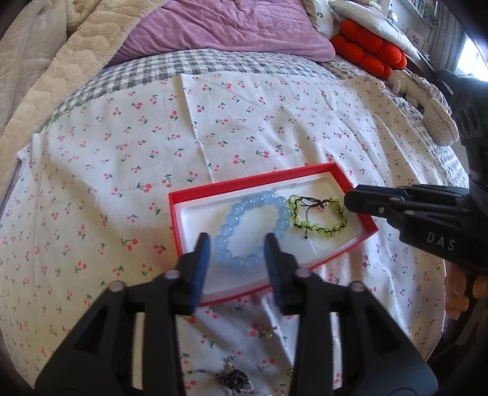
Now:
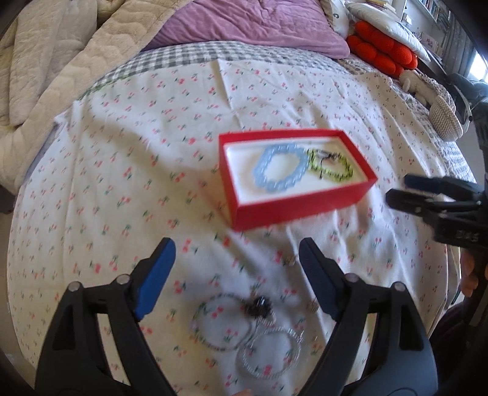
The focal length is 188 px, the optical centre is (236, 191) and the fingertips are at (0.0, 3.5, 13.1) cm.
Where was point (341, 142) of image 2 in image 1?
[332, 179]
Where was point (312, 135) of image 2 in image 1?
[296, 175]
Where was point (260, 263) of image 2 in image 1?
[233, 337]
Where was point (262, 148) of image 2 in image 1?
[229, 204]
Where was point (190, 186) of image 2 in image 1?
[143, 256]
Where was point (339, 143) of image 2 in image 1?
[330, 179]
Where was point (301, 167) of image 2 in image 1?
[281, 224]
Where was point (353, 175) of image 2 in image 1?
[348, 224]
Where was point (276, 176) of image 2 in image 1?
[246, 245]
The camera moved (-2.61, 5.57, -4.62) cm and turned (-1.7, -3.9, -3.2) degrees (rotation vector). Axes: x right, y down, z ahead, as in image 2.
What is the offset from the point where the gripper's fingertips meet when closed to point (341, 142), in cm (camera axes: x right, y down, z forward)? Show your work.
In image 1: (332, 179)
Lens distortion: too large to triangulate
Depth by eye ≈ 23.1 cm
Right of the camera ≈ 15.0 cm
Down from the camera ≈ -7.0 cm
From the fingertips = (right, down, depth) - fingertips = (15.0, -7.0, 23.1) - (0.0, 3.5, 13.1) = (15.0, -10.5, 10.0) cm
Between the fingers? no
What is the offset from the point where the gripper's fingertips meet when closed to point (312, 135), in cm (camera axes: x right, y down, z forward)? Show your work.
In image 1: (296, 175)
Lens distortion: too large to triangulate
Depth by eye ≈ 22.3 cm
Right of the camera ≈ 10.0 cm
Down from the camera ≈ -7.4 cm
From the fingertips = (right, down, depth) - fingertips = (10.0, -7.4, 22.3) - (0.0, 3.5, 13.1) = (10.0, -10.9, 9.2) cm
Between the fingers? no
